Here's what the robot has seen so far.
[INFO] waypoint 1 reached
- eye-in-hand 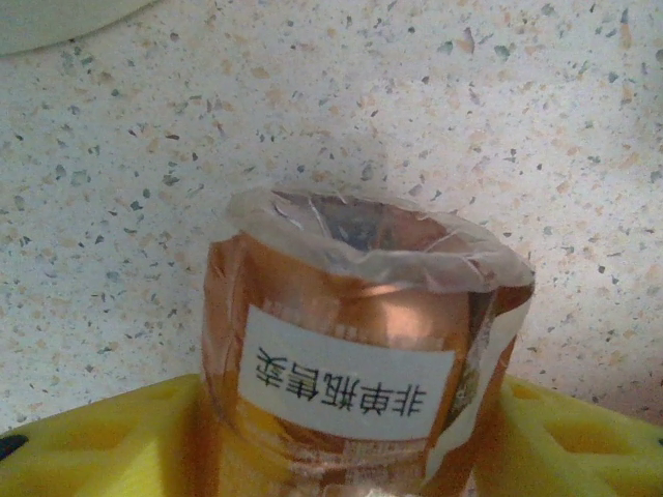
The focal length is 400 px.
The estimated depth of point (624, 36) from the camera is 10.2 cm.
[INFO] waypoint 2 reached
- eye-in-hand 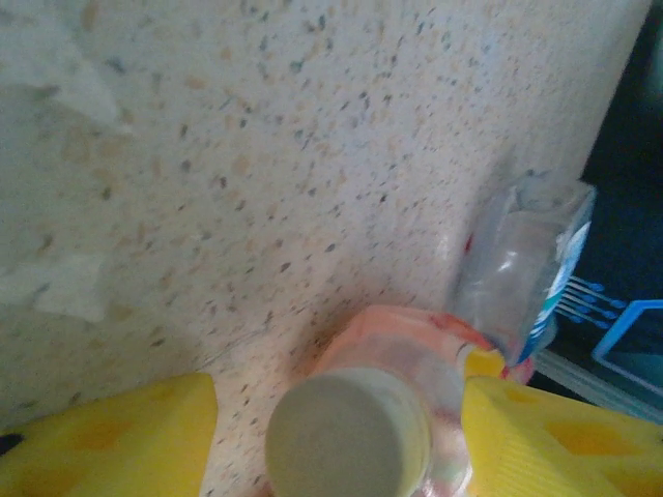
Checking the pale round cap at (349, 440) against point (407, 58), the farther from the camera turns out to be point (407, 58).
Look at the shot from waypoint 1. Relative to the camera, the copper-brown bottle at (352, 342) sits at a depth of 5.5 cm.
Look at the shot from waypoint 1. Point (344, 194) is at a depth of 10.8 cm.
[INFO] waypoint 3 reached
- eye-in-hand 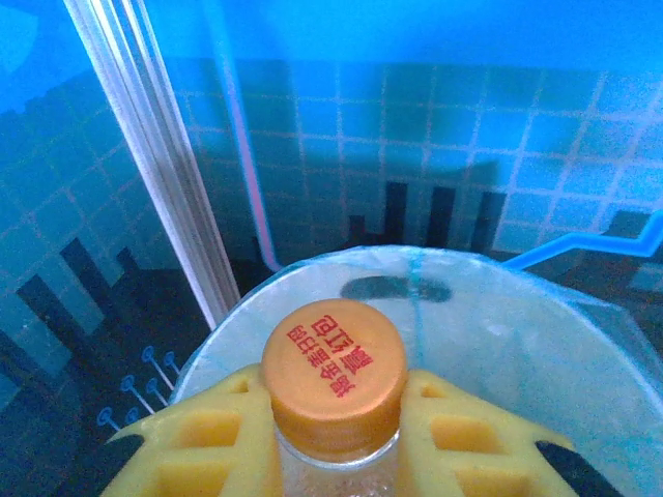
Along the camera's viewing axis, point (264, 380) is 7.9 cm out.
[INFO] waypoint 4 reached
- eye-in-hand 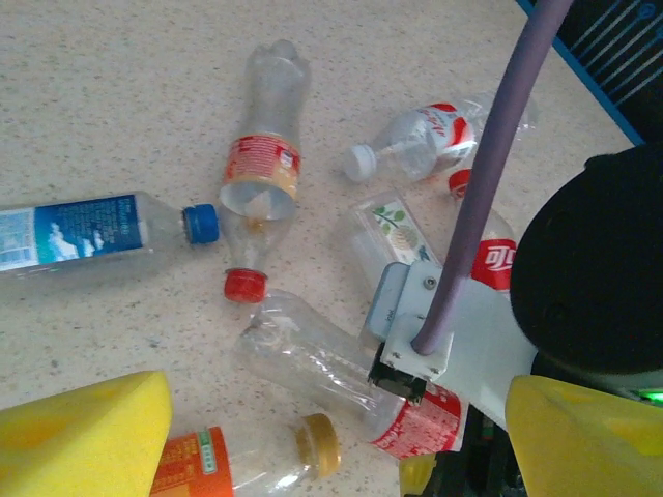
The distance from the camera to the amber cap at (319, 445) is 26.3 cm.
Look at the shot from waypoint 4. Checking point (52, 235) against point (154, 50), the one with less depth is point (52, 235).
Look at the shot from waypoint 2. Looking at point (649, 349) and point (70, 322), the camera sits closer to point (70, 322).
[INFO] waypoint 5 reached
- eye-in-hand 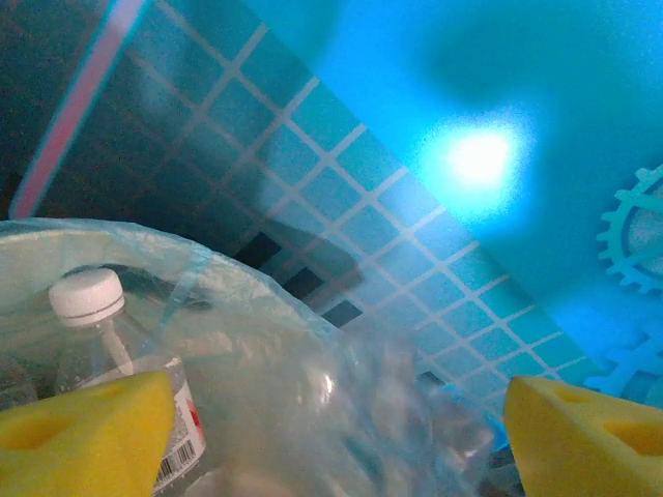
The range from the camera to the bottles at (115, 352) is 19.1 cm.
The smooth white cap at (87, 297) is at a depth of 19.1 cm.
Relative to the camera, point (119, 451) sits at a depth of 7.2 cm.
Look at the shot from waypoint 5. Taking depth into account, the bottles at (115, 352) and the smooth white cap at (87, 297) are 3.0 cm apart.
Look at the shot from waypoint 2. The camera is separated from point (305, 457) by 8.3 cm.
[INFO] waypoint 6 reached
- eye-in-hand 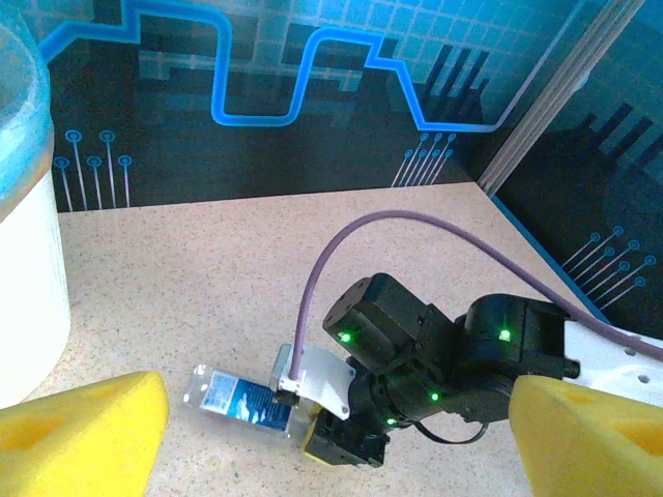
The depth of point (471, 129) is 81.2 cm.
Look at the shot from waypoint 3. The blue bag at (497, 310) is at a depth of 28.6 cm.
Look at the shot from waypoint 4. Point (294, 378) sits 28.6 cm from the camera.
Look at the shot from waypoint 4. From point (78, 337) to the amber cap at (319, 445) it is 18.7 cm.
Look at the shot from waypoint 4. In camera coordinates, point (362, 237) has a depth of 33.1 cm.
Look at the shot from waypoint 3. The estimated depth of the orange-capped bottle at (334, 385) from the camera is 7.6 cm.
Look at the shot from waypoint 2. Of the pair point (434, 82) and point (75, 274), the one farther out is point (434, 82).
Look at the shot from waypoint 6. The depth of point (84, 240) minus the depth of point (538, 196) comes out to -33.9 cm.
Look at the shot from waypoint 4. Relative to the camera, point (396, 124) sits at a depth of 37.9 cm.
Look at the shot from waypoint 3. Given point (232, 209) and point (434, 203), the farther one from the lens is point (232, 209).
